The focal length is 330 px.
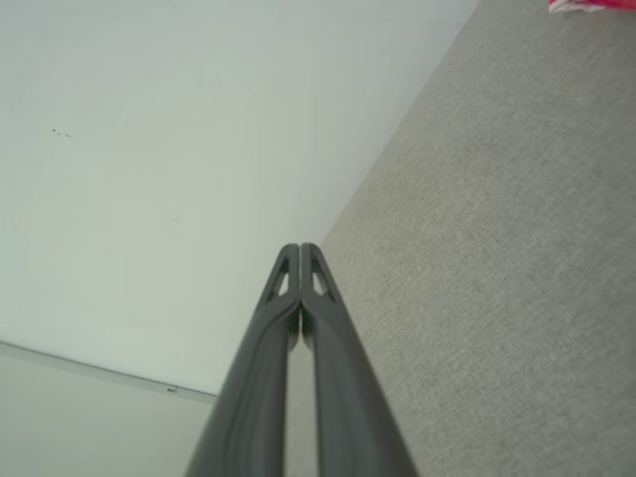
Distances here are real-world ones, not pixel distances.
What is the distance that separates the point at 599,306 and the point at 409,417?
0.125 meters

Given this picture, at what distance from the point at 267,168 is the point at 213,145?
11.1cm

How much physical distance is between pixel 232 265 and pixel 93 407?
0.682 meters

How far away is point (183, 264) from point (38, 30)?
1.670ft

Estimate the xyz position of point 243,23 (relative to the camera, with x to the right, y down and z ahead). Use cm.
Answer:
(-11.9, -34.5, 50.3)

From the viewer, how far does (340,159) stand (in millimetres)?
640

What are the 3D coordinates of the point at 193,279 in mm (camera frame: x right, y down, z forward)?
(-310, 102, 784)

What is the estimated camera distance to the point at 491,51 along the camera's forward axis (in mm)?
272

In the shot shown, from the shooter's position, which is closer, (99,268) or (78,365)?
(99,268)

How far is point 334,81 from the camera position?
562 mm

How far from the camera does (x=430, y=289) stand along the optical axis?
9.07 inches

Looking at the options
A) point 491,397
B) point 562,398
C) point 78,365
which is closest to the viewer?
point 562,398

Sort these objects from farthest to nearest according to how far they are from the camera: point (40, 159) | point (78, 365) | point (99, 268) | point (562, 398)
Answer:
point (78, 365)
point (99, 268)
point (40, 159)
point (562, 398)

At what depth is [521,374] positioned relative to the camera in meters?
0.161

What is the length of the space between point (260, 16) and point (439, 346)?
0.538m

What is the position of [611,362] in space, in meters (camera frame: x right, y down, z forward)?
(0.118, 0.050, 0.134)

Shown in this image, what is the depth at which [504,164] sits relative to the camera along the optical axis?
0.214 m

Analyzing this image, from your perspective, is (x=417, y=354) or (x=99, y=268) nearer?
(x=417, y=354)

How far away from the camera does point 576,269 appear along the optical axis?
156 mm

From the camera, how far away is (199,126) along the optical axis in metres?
0.585

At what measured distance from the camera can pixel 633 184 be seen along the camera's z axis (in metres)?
0.146

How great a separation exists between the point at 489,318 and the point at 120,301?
0.881 metres

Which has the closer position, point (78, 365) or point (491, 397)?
point (491, 397)
